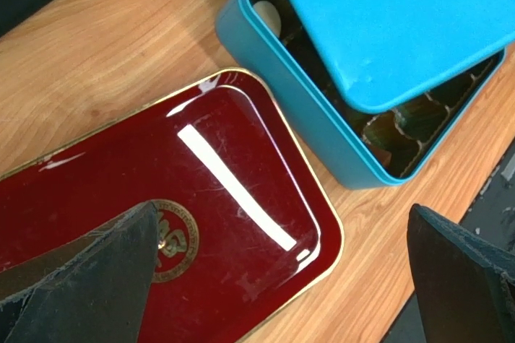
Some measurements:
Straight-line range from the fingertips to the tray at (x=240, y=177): 0.199 m.
